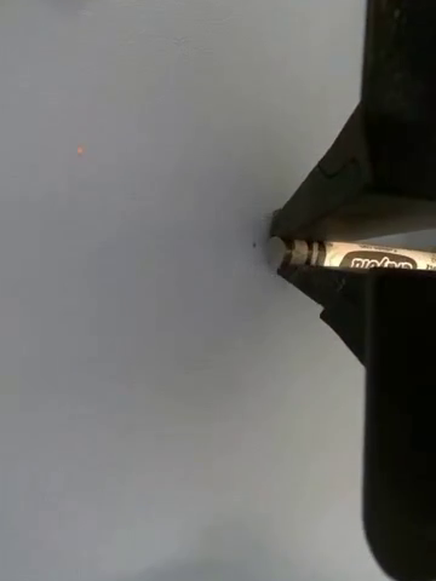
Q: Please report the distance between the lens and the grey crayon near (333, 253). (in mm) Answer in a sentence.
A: Its depth is about 69 millimetres.
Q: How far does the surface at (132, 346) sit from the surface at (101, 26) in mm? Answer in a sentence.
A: My estimate is 70 millimetres.
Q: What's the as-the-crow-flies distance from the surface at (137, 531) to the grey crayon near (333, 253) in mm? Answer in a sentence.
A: They're about 80 millimetres apart.
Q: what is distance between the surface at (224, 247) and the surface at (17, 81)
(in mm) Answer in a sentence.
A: That's roughly 55 millimetres.
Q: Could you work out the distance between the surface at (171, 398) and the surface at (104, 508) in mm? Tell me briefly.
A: 29 millimetres
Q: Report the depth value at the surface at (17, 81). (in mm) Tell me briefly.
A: Depth: 78 millimetres.
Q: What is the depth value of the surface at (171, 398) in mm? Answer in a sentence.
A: Its depth is about 95 millimetres.
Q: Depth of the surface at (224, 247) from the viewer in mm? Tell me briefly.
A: 97 millimetres.
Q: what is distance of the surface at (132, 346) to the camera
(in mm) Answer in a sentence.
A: The depth is 90 millimetres.
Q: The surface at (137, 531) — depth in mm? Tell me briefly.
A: Around 94 millimetres.
